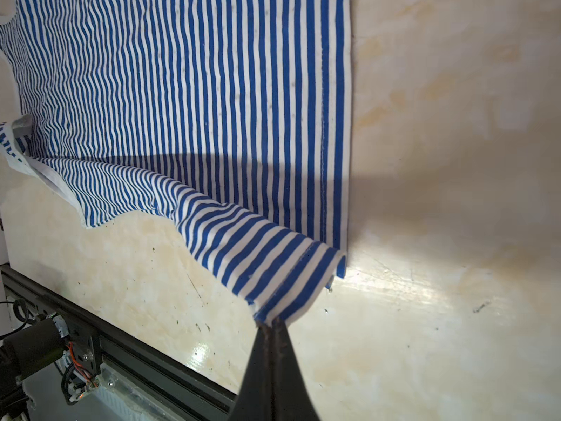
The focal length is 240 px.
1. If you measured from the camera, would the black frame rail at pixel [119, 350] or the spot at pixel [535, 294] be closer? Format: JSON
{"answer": "spot at pixel [535, 294]"}
